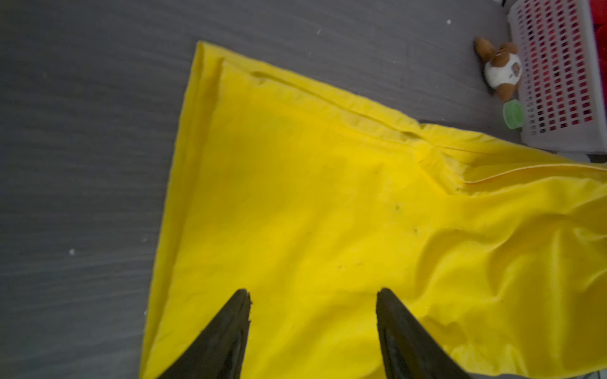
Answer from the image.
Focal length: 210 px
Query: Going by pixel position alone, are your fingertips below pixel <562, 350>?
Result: no
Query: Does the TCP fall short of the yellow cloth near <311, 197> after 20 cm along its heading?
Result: no
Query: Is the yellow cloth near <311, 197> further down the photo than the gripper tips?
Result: no
